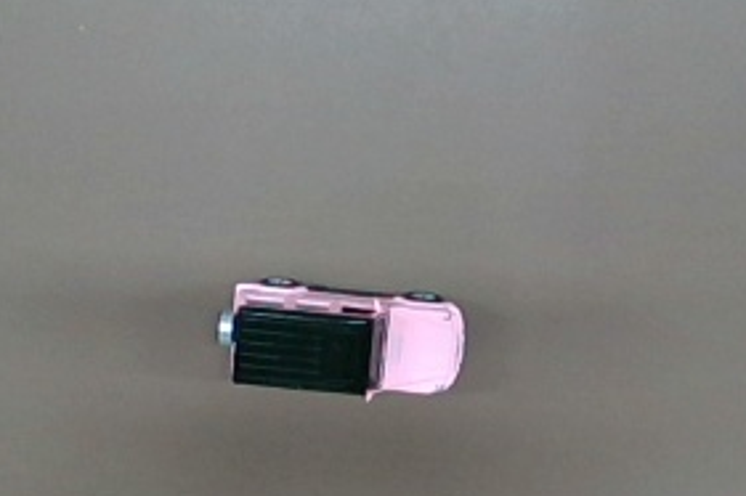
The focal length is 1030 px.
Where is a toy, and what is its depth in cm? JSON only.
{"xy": [365, 343], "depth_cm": 52.7}
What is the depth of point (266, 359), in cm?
52.9
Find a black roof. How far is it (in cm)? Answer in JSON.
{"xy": [282, 348], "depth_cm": 52.8}
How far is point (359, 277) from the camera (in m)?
0.574
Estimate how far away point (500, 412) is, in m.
0.586
